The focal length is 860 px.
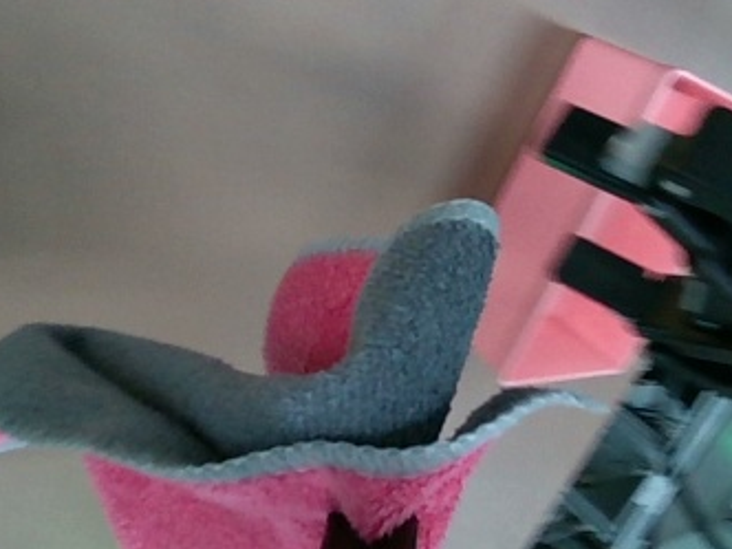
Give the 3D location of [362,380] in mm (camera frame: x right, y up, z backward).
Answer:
(0, -19, -157)

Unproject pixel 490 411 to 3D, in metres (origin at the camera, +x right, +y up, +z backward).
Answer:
(0.025, -0.027, -0.168)

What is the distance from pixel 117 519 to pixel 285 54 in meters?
0.44

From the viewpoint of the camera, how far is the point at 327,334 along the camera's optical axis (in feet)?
0.61

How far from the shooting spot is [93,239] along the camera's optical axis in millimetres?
560

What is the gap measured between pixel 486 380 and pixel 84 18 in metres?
0.58

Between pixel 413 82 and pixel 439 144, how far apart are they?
7.9cm

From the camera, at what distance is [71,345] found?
7.54 inches

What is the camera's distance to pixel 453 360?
0.539 feet

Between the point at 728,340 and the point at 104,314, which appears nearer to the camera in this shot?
the point at 728,340

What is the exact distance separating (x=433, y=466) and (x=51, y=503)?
59.7cm

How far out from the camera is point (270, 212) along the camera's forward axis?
0.65m

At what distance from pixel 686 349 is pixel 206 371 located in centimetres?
21.9

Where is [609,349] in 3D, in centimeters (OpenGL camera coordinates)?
(29.2, -8.9, -100.8)

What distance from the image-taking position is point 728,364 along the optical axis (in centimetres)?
31.6

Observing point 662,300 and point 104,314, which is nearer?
point 662,300

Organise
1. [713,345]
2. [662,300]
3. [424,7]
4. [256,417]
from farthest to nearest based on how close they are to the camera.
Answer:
[424,7], [662,300], [713,345], [256,417]

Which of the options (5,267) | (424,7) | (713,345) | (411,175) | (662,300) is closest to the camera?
(713,345)

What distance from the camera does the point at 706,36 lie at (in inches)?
36.08

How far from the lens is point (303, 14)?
1.848 feet

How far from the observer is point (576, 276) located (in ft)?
1.24

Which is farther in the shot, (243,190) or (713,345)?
(243,190)

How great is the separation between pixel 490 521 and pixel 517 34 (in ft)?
2.75
